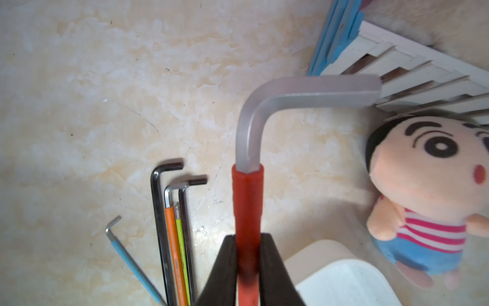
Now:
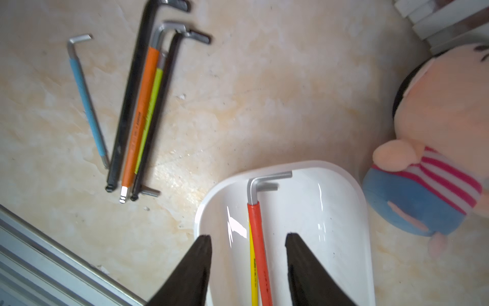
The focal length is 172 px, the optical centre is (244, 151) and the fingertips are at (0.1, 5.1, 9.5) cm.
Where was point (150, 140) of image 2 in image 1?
[191, 276]
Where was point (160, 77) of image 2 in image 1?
[180, 225]
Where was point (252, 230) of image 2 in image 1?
out of view
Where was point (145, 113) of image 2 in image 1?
[179, 256]
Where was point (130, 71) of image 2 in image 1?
[157, 229]
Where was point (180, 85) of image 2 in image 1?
[197, 221]
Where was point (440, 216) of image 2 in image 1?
[442, 261]
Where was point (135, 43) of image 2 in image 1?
[153, 208]
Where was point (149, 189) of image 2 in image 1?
out of view
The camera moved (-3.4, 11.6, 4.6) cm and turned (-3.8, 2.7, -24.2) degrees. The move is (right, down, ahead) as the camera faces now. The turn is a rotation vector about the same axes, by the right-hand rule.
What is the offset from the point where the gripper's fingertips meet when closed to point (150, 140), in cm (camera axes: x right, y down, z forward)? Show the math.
In image 1: (191, 276)
Lens distortion: small, but non-square pixels can throw off triangulation
Estimated depth: about 20.6 cm
Right of the camera = (x - centre x) * depth / focal length = (150 - 244) * 20.6 / 172 = -11.3 cm
Down from the camera = (y - centre y) * depth / focal length = (140 - 151) * 20.6 / 172 = -1.3 cm
Offset = (right, down, depth) - fingertips = (-11.3, -1.3, 20.6) - (0.1, 5.1, 9.5) = (-11.4, -6.4, 11.1) cm
Between the fingers? no
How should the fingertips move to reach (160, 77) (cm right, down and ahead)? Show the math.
In image 1: (180, 225)
Lens distortion: small, but non-square pixels can throw off triangulation
Estimated depth: about 20.3 cm
Right of the camera: about -9.9 cm
Down from the camera: about -8.2 cm
Offset = (right, down, depth) - fingertips = (-9.9, -8.2, 20.3) - (0.1, 5.1, 9.5) = (-10.0, -13.3, 10.8) cm
Between the fingers? no
